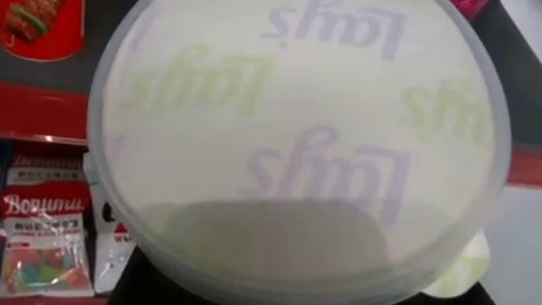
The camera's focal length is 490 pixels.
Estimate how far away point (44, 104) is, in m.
0.36
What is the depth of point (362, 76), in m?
0.08
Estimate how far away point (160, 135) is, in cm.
7.4
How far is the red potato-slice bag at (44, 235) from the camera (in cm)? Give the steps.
Actual size ≈ 16.5 cm
Endpoints: (44, 184), (44, 295)
Size in the image = 295 − 184 = 111 px
Depth = focal length × actual size ÷ size in the image = 490 × 16.5 ÷ 111 = 72.8 cm
